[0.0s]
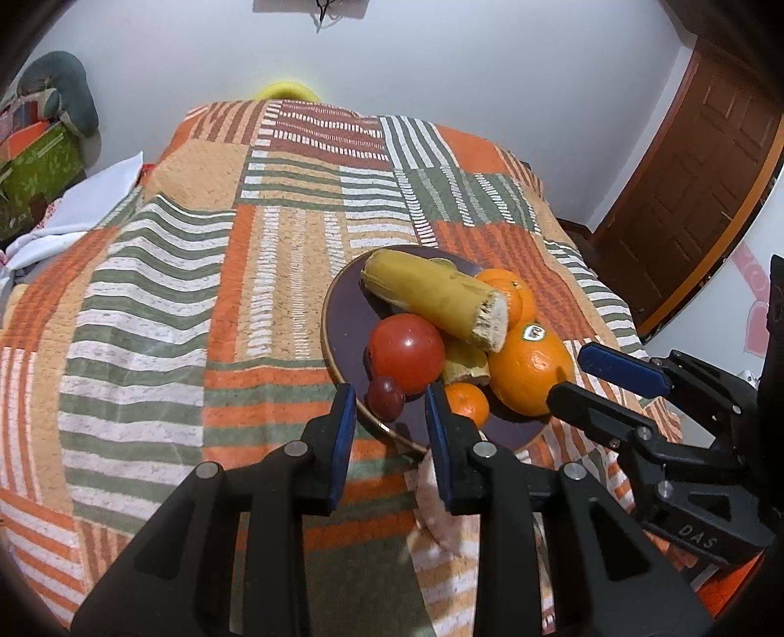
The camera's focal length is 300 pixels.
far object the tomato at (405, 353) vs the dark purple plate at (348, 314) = dark purple plate
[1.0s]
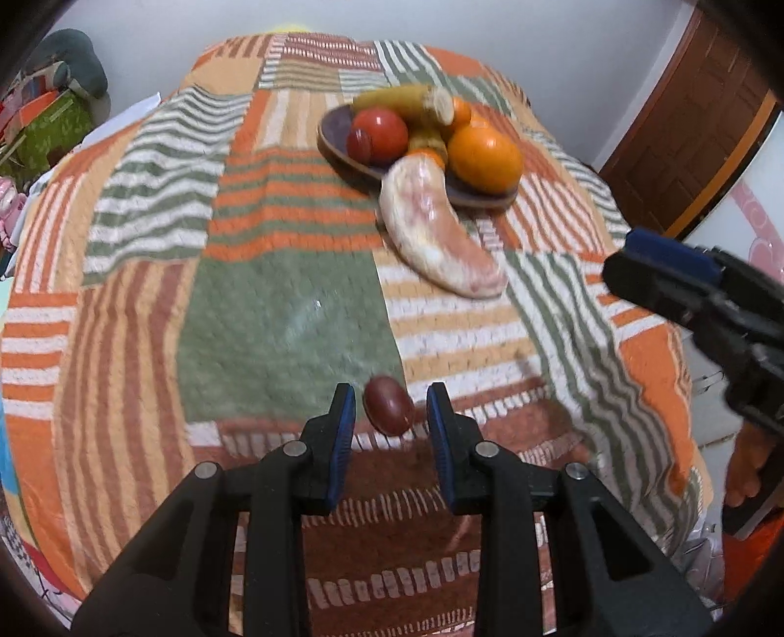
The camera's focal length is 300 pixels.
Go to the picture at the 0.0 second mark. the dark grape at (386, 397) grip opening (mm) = 24
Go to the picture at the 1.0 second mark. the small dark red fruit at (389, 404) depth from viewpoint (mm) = 123
